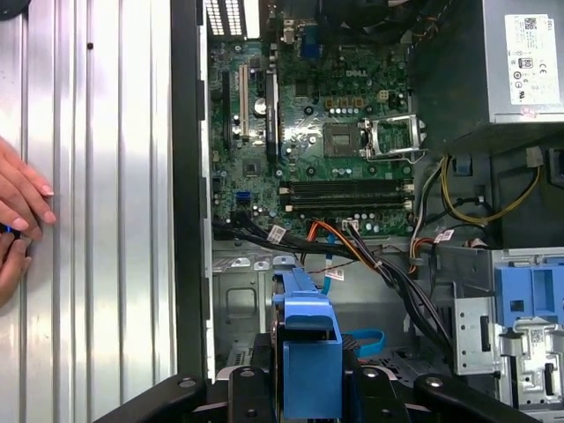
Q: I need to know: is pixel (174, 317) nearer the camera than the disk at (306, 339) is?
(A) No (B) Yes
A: A
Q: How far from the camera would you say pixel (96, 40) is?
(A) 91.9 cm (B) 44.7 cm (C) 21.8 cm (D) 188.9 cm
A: B
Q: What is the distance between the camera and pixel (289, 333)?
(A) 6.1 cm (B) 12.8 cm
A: B
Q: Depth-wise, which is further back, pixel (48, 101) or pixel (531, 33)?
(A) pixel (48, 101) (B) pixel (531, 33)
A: A
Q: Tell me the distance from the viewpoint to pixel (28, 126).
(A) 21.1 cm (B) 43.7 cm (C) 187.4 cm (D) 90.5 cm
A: B
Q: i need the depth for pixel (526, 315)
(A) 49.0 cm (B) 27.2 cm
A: B
